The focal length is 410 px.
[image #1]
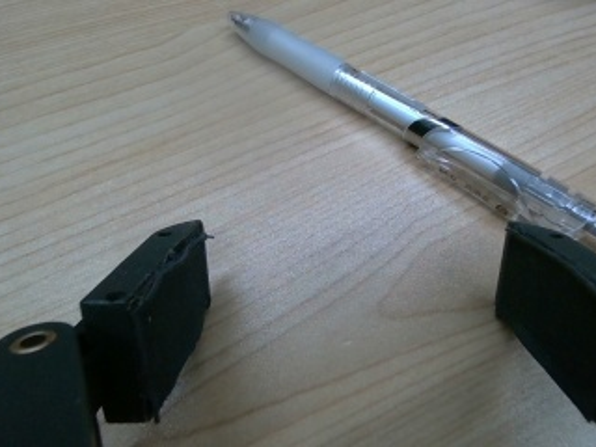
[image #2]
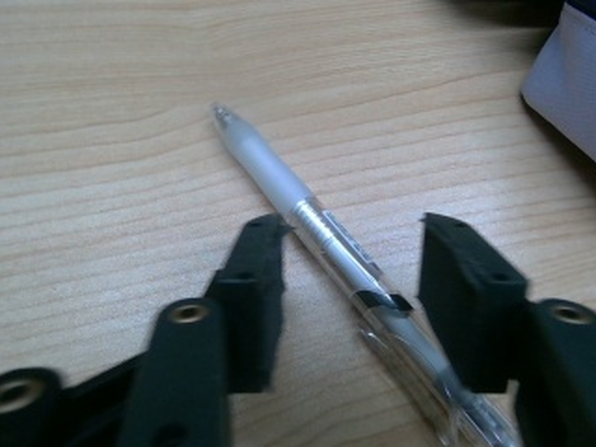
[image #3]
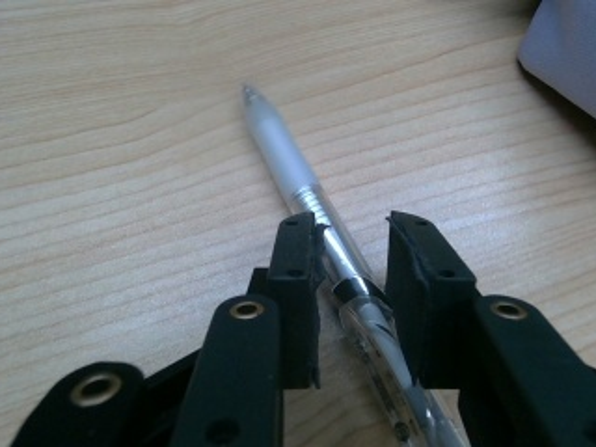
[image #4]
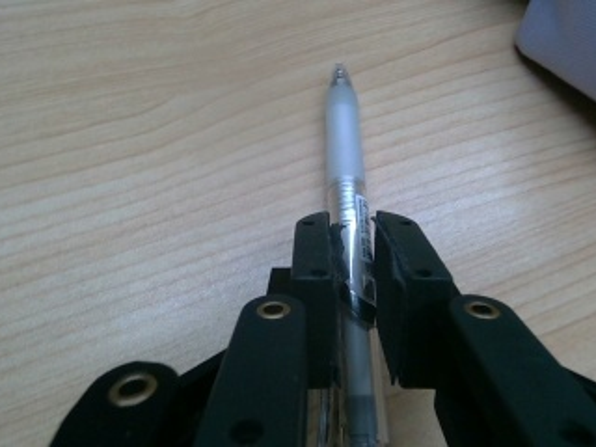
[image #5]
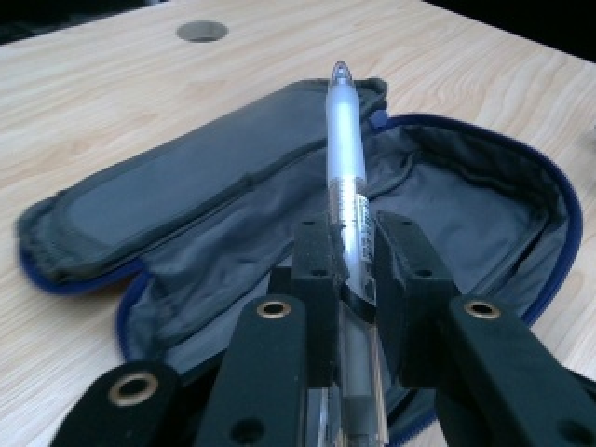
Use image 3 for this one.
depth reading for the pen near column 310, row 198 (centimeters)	10.3
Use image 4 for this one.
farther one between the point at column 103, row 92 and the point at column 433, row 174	point at column 103, row 92
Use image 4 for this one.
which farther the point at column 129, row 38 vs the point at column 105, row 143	point at column 129, row 38
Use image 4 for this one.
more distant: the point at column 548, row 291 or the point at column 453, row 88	point at column 453, row 88
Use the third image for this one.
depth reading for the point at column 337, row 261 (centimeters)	9.3
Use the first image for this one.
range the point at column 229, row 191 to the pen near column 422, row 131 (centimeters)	6.0
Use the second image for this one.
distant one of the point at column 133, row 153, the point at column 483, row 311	point at column 133, row 153
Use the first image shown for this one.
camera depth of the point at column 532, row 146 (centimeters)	12.7
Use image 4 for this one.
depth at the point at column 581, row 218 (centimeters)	12.1
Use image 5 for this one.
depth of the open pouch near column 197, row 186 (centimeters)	20.4
